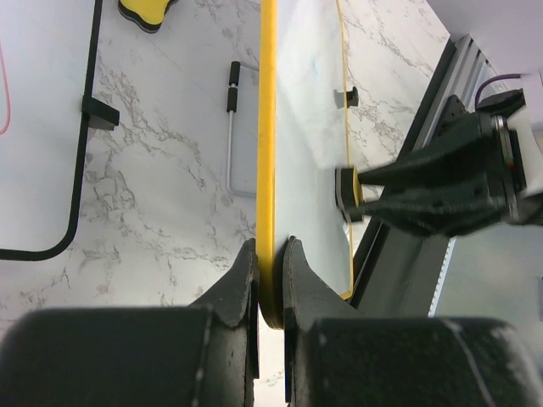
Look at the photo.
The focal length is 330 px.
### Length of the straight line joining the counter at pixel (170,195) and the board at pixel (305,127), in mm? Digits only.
162

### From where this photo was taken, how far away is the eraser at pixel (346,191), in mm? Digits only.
275

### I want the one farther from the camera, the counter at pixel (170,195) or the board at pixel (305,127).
counter

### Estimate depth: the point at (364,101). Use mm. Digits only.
477

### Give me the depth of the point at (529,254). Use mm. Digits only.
640

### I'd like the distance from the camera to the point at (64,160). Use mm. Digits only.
225

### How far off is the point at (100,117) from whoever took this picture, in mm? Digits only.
248

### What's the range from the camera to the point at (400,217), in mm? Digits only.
278

